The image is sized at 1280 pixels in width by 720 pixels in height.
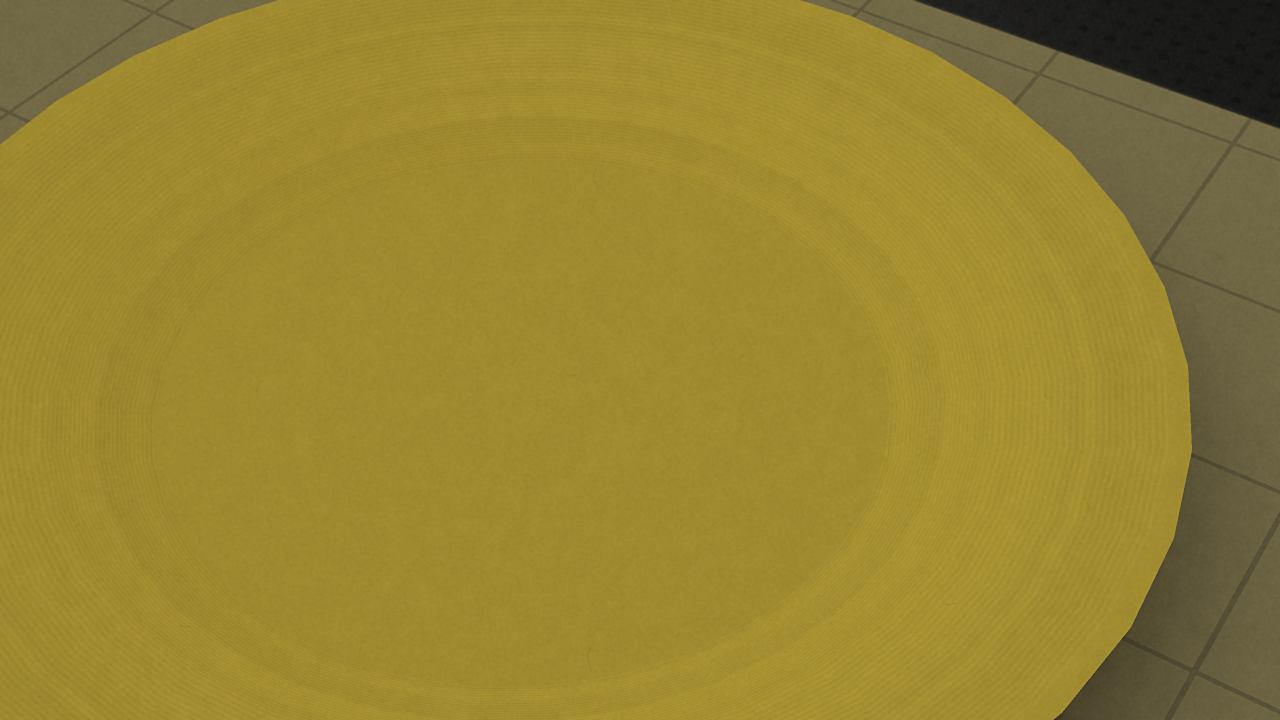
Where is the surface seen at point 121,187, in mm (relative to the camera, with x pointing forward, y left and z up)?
(314, 84, 28)

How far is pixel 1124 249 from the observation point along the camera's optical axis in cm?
29.7

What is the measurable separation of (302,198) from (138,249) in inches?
1.15

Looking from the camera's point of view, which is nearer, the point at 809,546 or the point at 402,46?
the point at 809,546

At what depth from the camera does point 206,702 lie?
244mm

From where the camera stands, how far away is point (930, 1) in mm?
1810

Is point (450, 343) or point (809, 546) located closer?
point (809, 546)

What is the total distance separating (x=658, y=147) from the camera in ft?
1.086

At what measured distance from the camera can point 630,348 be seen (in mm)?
299

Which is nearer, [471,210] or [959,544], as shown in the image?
[959,544]

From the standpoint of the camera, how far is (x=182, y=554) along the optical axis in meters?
0.269

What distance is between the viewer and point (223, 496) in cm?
27.7

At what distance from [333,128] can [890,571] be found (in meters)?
0.128

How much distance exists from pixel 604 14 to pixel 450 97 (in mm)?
32

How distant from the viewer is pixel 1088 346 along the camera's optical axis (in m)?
0.285

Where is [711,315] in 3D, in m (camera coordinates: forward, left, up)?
(0.304, -0.011, 0.007)

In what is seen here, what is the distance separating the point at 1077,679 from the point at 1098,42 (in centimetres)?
160.0
